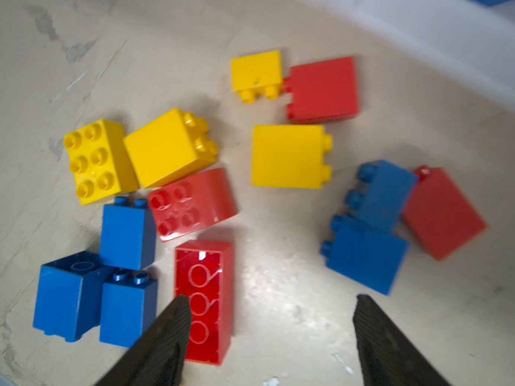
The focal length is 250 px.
<question>lateral delta fingertips to the square yellow brick located at (290, 149)
Answer in m. Roughly is fine. Tell me briefly.</question>
<answer>It's 0.01 metres to the right.</answer>
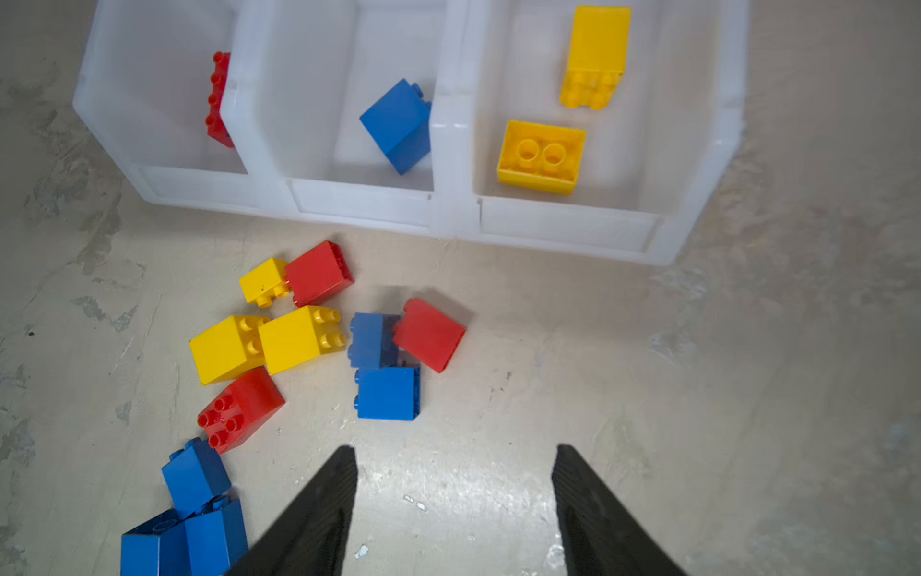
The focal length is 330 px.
<question>lateral delta fingertips to the square yellow brick located at (225, 349)
Answer in m. Roughly is fine. Tell me briefly.</question>
<answer>It's 0.15 metres to the left.</answer>
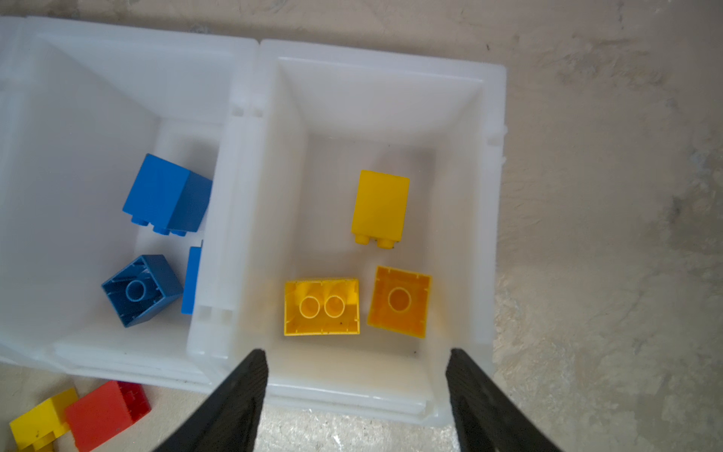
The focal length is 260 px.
<question>lateral delta fingertips to the red lego located at (109, 410)
Answer in m. Roughly is fine. Tell me briefly.</question>
<answer>It's 0.16 metres to the left.</answer>
